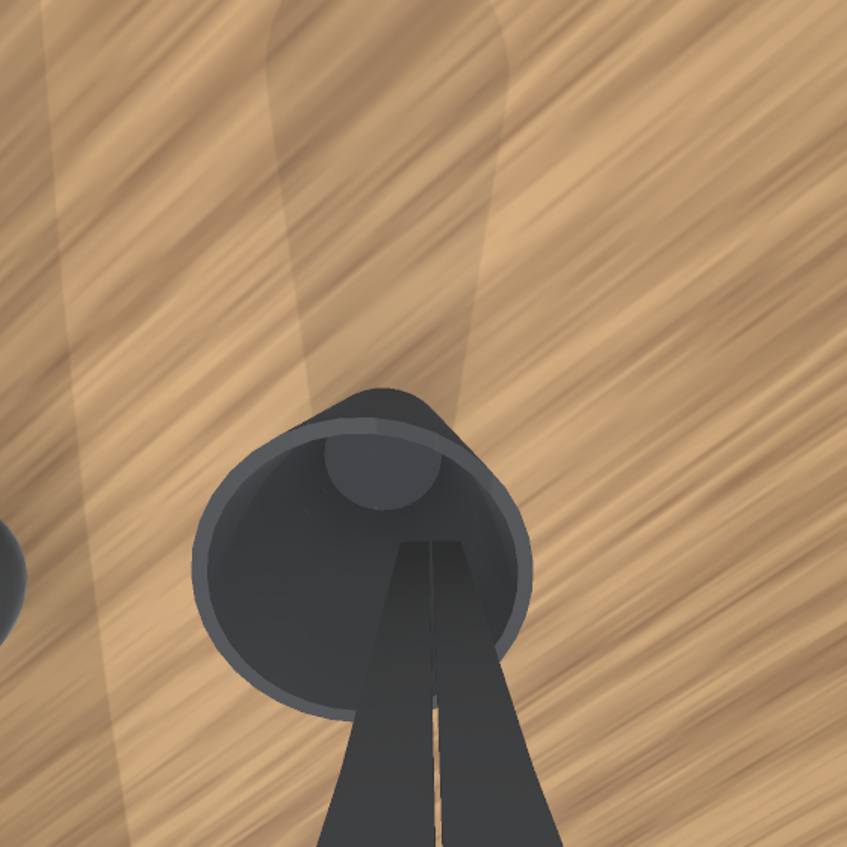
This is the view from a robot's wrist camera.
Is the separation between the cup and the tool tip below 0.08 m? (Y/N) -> Y
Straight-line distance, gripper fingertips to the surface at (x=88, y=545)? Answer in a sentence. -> The gap between the jaw tips and the surface at (x=88, y=545) is about 0.141 m.
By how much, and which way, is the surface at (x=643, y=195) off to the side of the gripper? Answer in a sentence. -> Seen from the wrist camera, the surface at (x=643, y=195) is offset from the fingertips by 0.068 m right.
